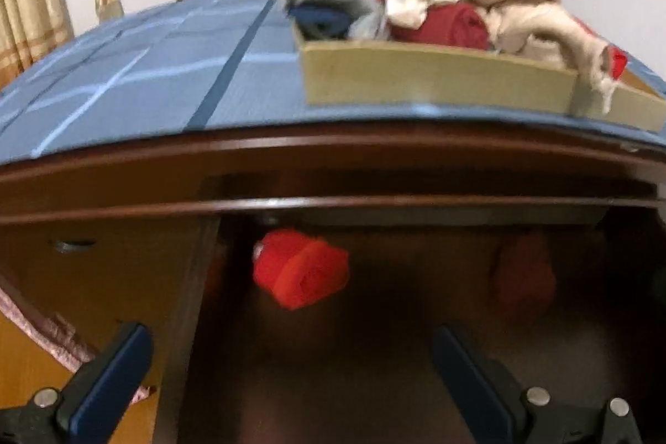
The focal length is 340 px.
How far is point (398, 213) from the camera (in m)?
0.280
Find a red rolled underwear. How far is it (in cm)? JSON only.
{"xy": [301, 270], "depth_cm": 23.6}
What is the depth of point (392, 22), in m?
0.180
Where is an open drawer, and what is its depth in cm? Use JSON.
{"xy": [356, 376], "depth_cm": 20.7}
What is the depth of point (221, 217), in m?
0.211
